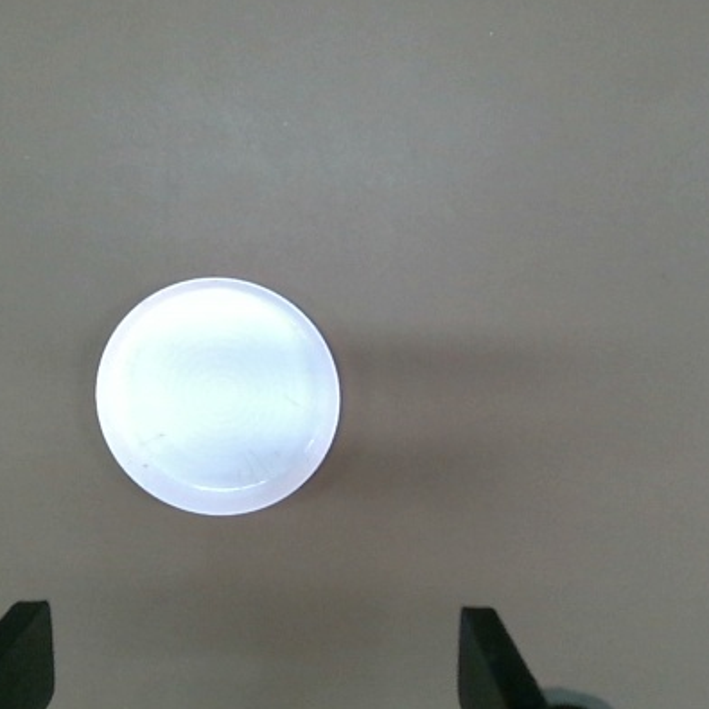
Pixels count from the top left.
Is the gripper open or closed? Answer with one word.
Open
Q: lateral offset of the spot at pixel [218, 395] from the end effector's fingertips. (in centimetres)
left 5.5
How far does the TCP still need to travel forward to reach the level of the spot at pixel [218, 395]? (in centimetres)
37.5
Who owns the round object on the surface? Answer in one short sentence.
The photo can't show who owns it, so I can't tell.
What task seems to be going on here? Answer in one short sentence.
The gripper may be about to pick up the round, plate-like object, though the photo doesn't make the task certain.
